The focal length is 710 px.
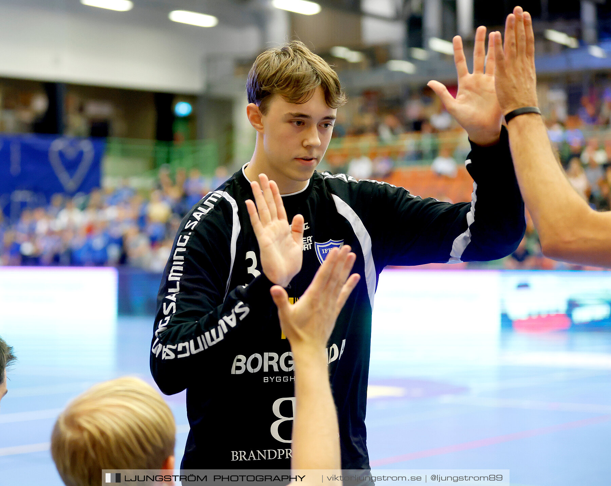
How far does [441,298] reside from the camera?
429 inches

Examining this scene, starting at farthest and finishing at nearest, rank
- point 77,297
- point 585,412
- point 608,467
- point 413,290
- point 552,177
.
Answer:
point 77,297 → point 413,290 → point 585,412 → point 608,467 → point 552,177

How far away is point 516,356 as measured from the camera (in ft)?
32.7

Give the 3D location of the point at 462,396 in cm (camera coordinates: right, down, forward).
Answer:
(171, 168, 772)

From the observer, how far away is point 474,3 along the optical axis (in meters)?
23.4

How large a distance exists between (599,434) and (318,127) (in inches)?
206

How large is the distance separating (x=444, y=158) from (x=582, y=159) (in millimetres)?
4202

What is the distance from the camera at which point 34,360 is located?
9.84 meters

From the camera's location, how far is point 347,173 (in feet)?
62.8

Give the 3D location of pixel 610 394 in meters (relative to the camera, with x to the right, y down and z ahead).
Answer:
(3.40, 1.69, 7.88)

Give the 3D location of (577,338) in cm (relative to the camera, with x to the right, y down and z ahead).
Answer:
(406, 142, 1053)

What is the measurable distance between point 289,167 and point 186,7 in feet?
79.9

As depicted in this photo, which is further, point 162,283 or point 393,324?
point 393,324

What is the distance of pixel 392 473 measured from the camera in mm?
5156

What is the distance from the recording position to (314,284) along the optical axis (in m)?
1.55

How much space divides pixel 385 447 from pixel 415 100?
18.3 m

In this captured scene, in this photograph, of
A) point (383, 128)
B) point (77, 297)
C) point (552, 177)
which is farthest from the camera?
point (383, 128)

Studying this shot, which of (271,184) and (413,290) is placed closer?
(271,184)

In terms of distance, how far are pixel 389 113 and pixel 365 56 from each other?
284cm

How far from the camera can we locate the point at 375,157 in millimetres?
19578

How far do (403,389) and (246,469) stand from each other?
6.09 metres

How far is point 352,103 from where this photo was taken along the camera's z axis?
24.8m
